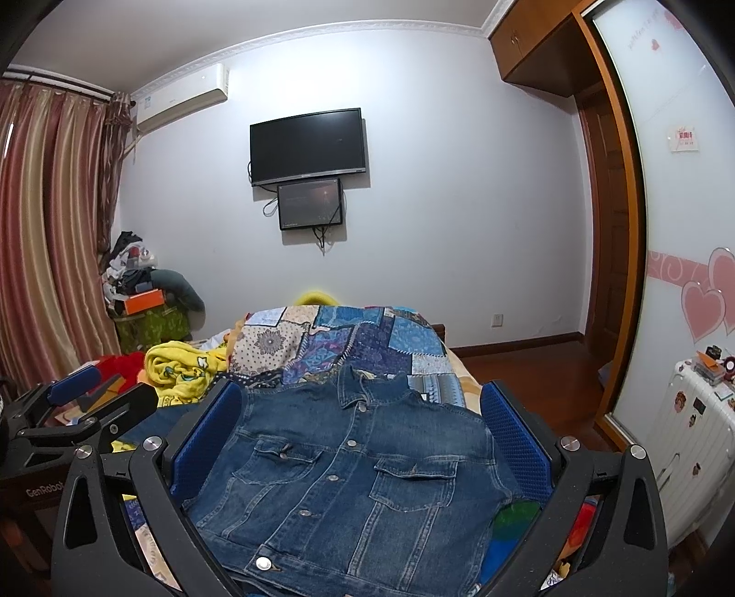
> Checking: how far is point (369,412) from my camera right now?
Around 0.55 m
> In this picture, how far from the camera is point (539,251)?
Around 1.72 m
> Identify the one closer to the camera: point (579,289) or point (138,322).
Point (138,322)
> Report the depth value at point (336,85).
Around 1.46 m
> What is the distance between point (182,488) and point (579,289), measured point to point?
Around 2.52 m
